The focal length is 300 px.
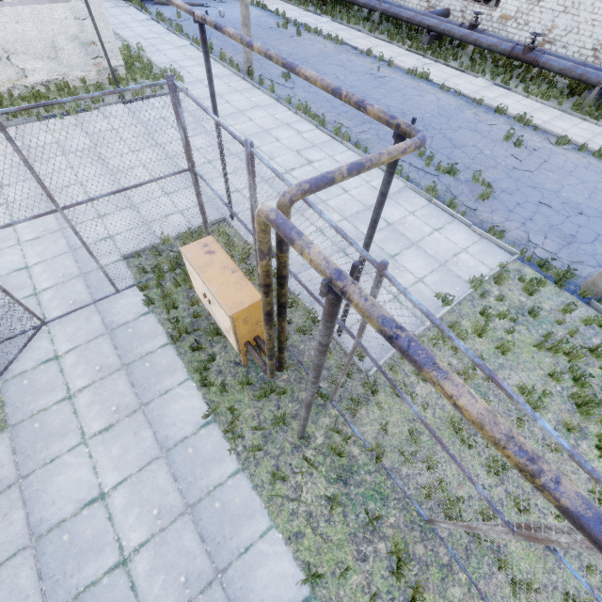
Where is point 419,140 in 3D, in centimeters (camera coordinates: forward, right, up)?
(298, 117, 159)

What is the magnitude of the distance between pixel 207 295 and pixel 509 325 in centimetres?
703

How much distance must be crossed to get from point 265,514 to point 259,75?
1766cm

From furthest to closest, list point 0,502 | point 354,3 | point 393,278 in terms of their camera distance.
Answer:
point 354,3
point 0,502
point 393,278

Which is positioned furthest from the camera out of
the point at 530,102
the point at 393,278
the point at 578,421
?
the point at 530,102

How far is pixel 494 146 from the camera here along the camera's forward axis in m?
12.7

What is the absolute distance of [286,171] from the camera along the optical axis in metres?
10.7

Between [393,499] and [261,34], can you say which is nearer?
[393,499]

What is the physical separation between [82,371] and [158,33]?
2282cm

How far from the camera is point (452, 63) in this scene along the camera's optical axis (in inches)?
739

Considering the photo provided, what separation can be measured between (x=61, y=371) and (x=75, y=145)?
9111 mm

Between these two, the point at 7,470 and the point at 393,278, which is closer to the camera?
the point at 393,278

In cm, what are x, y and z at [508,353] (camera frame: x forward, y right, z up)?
(662, 457, -115)

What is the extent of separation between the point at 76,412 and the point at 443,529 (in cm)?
656

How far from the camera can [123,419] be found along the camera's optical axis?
5.56 m

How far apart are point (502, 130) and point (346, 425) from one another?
15234 mm

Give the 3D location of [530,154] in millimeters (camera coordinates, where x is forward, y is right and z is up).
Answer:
(12352, 9399, 6002)

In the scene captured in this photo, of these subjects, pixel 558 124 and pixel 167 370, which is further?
pixel 558 124

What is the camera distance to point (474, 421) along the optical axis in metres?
1.43

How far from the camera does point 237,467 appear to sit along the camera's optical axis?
5211 mm

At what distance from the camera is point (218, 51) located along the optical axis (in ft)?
57.9

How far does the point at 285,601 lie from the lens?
427 centimetres

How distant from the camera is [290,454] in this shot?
17.6 ft
